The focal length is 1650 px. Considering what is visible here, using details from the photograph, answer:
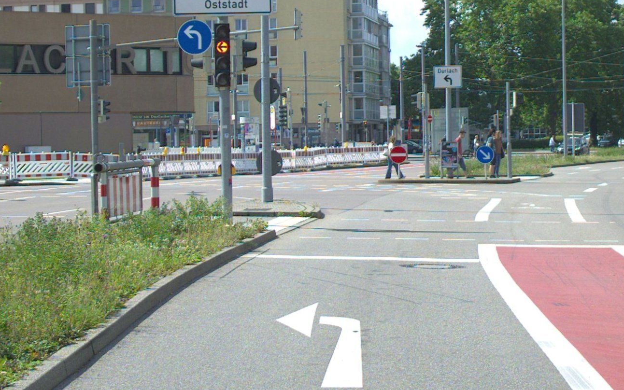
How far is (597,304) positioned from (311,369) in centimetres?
518

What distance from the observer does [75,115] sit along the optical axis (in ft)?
255

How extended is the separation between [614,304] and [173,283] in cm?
410

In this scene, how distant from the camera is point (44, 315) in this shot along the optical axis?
11467 millimetres

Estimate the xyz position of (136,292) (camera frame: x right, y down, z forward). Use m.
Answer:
(-1.50, 0.83, 14.20)

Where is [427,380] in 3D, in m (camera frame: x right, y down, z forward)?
(0.73, 1.16, 10.45)

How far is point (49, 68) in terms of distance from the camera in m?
76.9

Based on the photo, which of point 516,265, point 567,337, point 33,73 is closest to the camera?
point 567,337

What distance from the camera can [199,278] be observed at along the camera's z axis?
16580 millimetres

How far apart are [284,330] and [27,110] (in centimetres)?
6466

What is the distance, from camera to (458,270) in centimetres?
1939

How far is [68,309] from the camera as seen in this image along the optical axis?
38.2ft

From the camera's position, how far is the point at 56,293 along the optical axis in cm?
1253

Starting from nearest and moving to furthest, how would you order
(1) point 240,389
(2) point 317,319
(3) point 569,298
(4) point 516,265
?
(1) point 240,389
(2) point 317,319
(3) point 569,298
(4) point 516,265

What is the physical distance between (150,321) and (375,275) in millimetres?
4996

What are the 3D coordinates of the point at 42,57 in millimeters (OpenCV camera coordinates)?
(-12492, -6329, 76636)

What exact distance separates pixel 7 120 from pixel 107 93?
42.8ft

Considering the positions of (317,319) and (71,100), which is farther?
(71,100)

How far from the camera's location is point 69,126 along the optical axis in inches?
3050

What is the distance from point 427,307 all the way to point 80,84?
2530 inches

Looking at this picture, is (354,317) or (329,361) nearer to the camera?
(329,361)

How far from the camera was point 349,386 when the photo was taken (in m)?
10.1

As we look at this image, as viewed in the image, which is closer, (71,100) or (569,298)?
(569,298)
